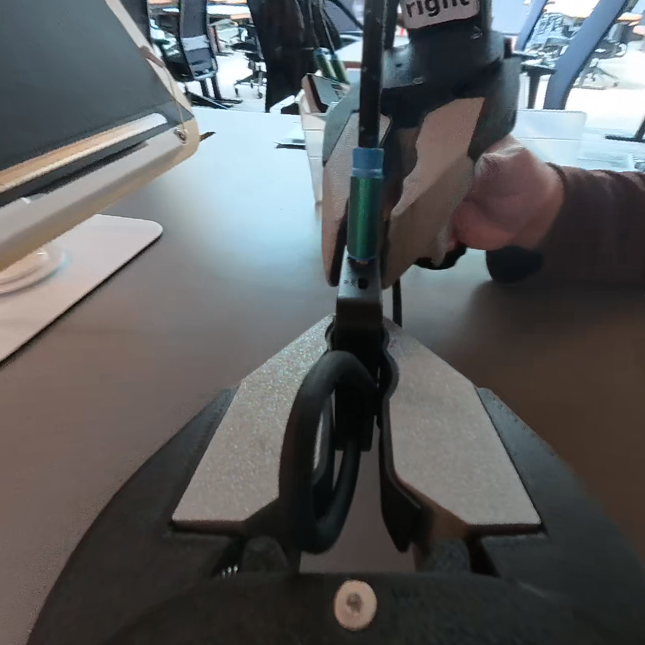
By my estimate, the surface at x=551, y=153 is 386 millimeters from the camera.
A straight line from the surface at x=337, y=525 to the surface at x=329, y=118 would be 197 millimeters long.
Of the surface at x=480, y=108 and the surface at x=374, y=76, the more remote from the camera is the surface at x=480, y=108.
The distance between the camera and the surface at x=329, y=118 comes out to 203 millimeters.
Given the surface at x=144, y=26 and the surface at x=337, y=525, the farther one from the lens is the surface at x=144, y=26.
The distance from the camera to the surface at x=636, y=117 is 3664 millimeters.
